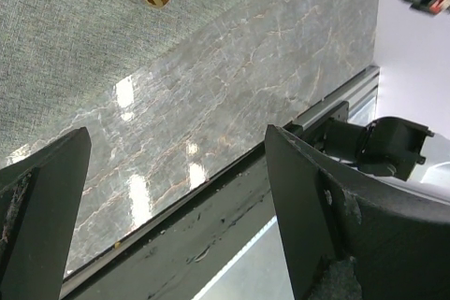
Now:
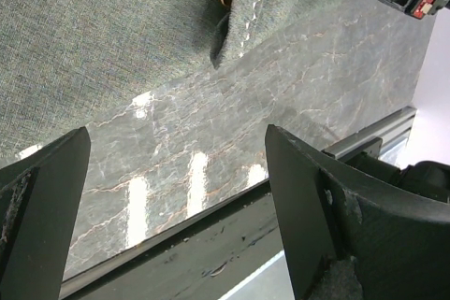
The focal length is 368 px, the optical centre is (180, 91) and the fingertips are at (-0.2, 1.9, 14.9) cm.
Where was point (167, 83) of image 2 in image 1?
[109, 90]
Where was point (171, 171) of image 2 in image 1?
[132, 171]
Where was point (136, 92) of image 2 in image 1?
[75, 105]
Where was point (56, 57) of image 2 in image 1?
out of view
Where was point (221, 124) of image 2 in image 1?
[174, 118]
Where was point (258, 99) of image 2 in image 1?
[209, 88]
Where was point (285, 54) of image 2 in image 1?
[228, 40]
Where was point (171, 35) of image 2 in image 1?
[102, 45]
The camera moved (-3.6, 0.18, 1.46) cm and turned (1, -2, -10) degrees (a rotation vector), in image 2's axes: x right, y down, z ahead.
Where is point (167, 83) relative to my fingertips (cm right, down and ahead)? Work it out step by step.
Match in image 1: (109, 90)
Lens distortion: small
Without the rotation = (109, 90) rotated by (-1, 2, 10) degrees = (123, 85)
Parallax in x = 123 − 167 = -44 px
Pixels from centre = 123 − 180 = -57 px
Depth = (focal length × move right − pixels from centre × move ahead) / parallax = (368 × (-3.6) − (-57) × 1.46) / (-44) = (-1324.8 − (-83.22)) / (-44) = -1241.58 / (-44) = 28.2 cm
Right of the camera = (x − centre x) × depth / focal length = (167 − 180) × 28.2 / 368 = -1.0 cm
Down from the camera = (y − centre y) × depth / focal length = (83 − 91) × 28.2 / 368 = -0.6 cm
Offset = (right, down, depth) − fingertips = (-1.0, -0.6, 28.2) − (-0.2, 1.9, 14.9) = (-0.8, -2.5, 13.3) cm
Between the fingers? no
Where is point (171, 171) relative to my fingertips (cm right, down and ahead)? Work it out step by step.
Match in image 1: (132, 171)
Lens distortion: small
Without the rotation = (132, 171) rotated by (-1, 2, 10) degrees = (131, 169)
Parallax in x = 131 − 171 = -40 px
Pixels from centre = 131 − 180 = -49 px
Depth = (focal length × move right − pixels from centre × move ahead) / parallax = (368 × (-3.6) − (-49) × 1.46) / (-40) = (-1324.8 − (-71.54)) / (-40) = -1253.26 / (-40) = 31.3 cm
Right of the camera = (x − centre x) × depth / focal length = (171 − 180) × 31.3 / 368 = -0.8 cm
Down from the camera = (y − centre y) × depth / focal length = (171 − 91) × 31.3 / 368 = 6.8 cm
Offset = (right, down, depth) − fingertips = (-0.8, 6.8, 31.3) − (-0.2, 1.9, 14.9) = (-0.6, 4.9, 16.4) cm
Between the fingers? no
